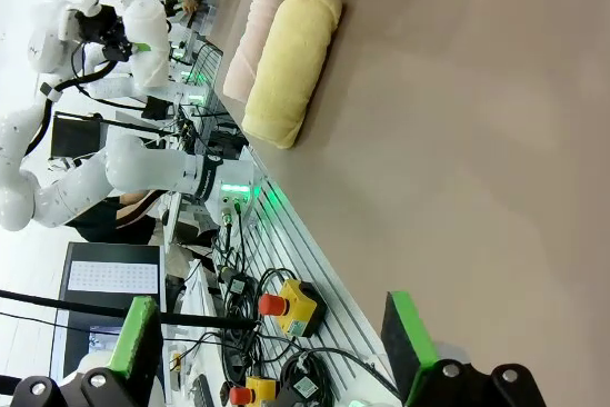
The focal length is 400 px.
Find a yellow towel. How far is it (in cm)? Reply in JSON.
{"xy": [307, 16], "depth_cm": 46.6}
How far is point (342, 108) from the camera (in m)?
0.45
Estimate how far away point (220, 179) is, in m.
1.06
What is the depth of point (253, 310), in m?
0.93
